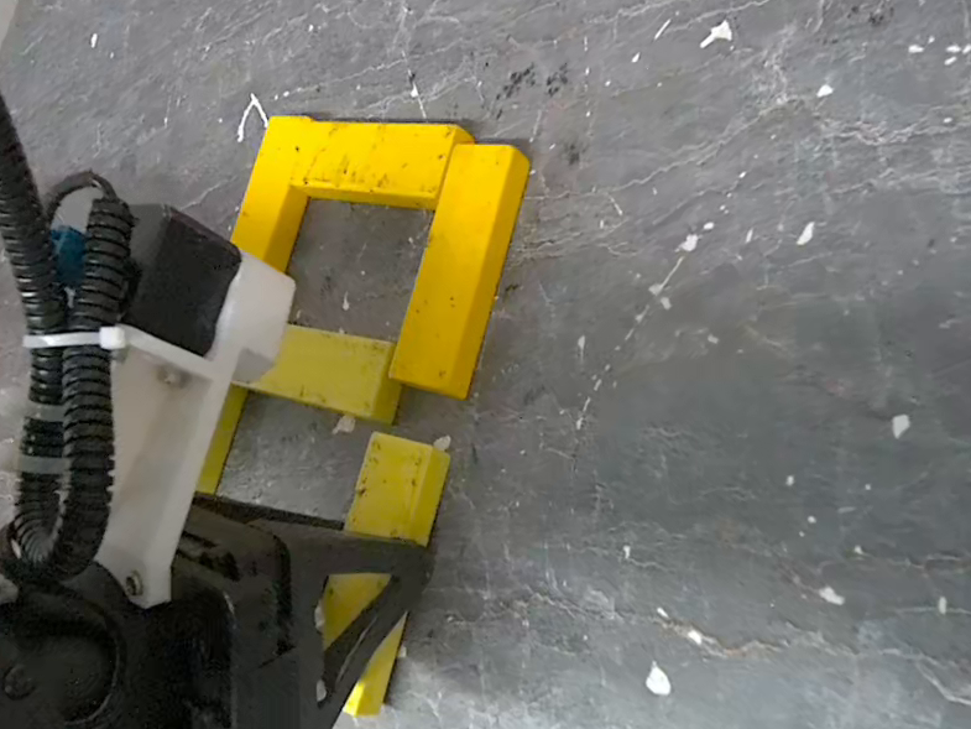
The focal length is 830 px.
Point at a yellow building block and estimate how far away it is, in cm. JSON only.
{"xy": [478, 208], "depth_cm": 31.2}
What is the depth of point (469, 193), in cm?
31.6
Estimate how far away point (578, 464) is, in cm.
27.9
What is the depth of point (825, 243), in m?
0.25
